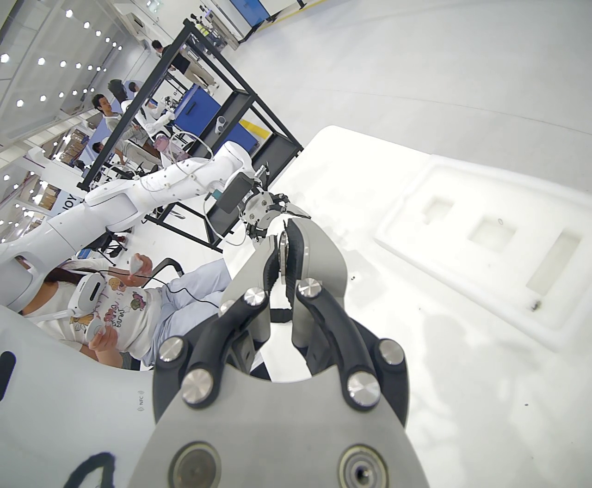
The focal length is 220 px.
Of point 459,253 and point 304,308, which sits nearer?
point 304,308

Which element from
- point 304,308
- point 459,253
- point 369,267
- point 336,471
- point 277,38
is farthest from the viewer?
point 277,38

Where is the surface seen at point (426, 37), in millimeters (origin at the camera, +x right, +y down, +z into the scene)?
(944, -1379, 1429)

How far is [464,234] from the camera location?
0.345 meters

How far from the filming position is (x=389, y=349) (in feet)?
0.226

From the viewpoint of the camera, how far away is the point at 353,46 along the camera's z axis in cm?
195.9

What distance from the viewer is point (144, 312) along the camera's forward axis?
891 mm

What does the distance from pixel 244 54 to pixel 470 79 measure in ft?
15.677

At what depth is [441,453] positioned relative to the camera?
0.271 m

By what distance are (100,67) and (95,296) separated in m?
6.239

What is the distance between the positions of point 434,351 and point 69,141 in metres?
6.350

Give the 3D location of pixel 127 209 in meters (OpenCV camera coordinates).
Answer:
(-0.399, -0.060, 0.526)

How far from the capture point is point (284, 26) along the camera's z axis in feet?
11.868

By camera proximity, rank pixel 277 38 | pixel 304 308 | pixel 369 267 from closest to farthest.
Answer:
pixel 304 308
pixel 369 267
pixel 277 38

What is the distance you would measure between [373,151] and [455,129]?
2.700 ft

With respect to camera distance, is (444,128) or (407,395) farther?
(444,128)

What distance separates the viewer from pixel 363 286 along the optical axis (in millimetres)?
448

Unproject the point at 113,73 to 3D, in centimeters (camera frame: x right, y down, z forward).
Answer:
(-392.3, -352.8, 450.9)

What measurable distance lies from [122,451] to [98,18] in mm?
6438

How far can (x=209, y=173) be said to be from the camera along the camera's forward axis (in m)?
0.485

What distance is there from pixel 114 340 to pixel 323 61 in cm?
276.1

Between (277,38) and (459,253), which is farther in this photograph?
(277,38)

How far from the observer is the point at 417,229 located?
39.4cm
